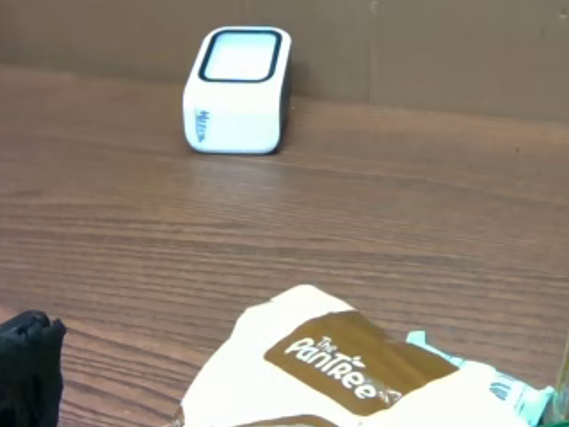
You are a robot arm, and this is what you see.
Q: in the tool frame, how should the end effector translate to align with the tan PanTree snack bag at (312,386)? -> Left by 22 millimetres, down by 126 millimetres.
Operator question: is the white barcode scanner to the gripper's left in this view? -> Yes.
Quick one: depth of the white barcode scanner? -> 523 millimetres.
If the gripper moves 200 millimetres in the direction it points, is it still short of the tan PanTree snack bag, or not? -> No.
